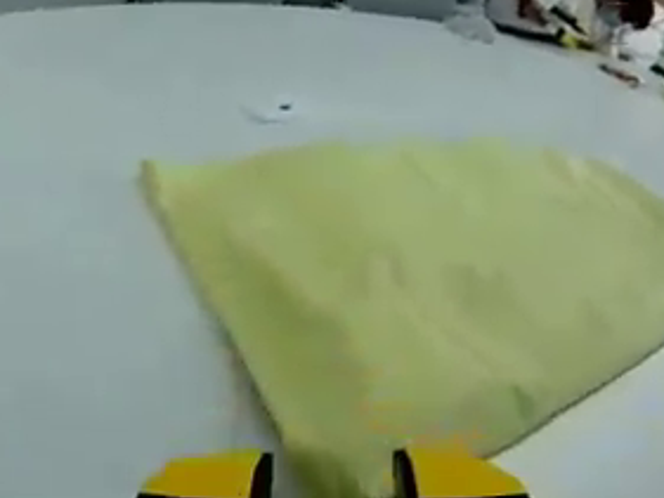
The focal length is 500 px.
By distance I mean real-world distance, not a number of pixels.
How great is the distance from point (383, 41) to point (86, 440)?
28.49 inches

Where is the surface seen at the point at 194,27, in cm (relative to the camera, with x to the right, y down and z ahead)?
(-19.0, -30.7, 63.0)

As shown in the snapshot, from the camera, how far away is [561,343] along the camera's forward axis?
0.196m

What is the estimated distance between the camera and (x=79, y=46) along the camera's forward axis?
1.608 feet

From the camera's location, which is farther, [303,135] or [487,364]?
[303,135]

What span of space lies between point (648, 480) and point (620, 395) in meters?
0.042

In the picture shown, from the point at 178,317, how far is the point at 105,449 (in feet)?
0.205

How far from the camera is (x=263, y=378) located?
15.7 cm

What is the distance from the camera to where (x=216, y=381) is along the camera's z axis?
159mm

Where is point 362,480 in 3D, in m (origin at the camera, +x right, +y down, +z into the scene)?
(0.009, 0.065, 0.131)

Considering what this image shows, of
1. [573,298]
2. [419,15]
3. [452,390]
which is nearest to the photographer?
[452,390]

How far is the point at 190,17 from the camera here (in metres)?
0.697

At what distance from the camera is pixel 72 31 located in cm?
55.8

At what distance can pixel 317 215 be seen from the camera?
0.247 meters

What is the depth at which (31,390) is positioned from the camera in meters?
0.139

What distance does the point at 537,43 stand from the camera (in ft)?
3.948

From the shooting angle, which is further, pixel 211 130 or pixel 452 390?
pixel 211 130

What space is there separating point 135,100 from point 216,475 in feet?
1.105

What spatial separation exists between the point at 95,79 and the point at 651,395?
0.464 meters

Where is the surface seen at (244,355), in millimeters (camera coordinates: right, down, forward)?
(-29, 36, 166)

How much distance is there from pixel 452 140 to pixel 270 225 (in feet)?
0.685

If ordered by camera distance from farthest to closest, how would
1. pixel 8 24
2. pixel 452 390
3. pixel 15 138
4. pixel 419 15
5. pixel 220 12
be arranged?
pixel 419 15 → pixel 220 12 → pixel 8 24 → pixel 15 138 → pixel 452 390
